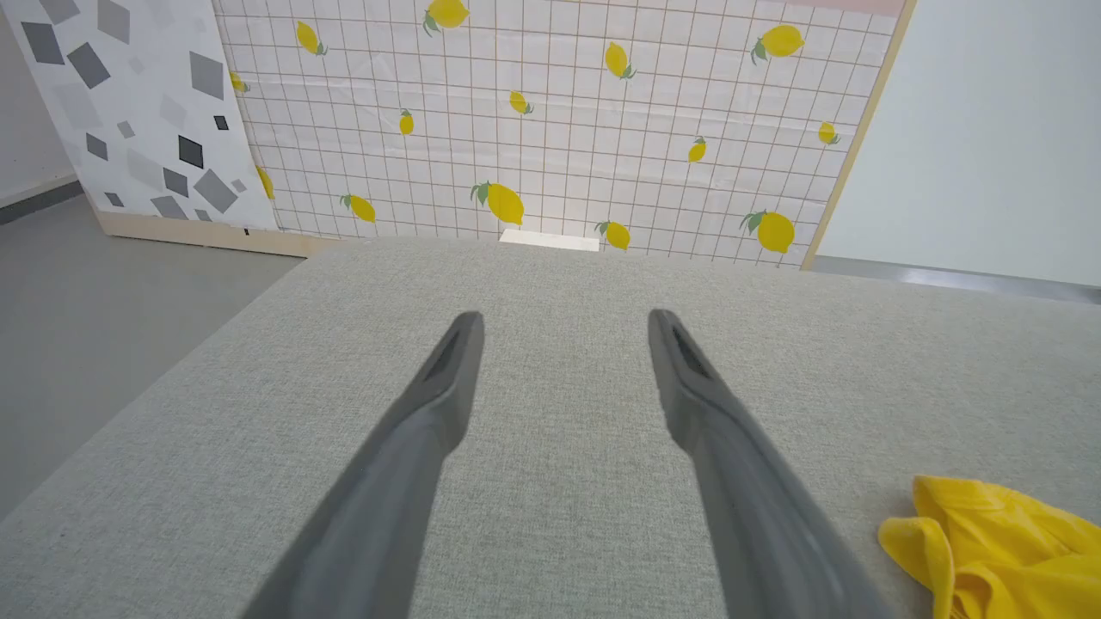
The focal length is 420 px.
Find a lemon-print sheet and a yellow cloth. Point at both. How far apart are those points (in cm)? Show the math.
Lemon-print sheet: pixel (636, 123), depth ~ 79.2 cm
Yellow cloth: pixel (1003, 553), depth ~ 16.0 cm
Gap in the image plane ~ 43.8 cm
Depth gap = 79.2 - 16.0 = 63.2 cm
Distance = sqrt(gap in the image plane**2 + depth gap**2) = sqrt(43.8**2 + 63.2**2) = 76.9 cm
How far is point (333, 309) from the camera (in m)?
0.321
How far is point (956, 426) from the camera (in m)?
0.236
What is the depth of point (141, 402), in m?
0.248
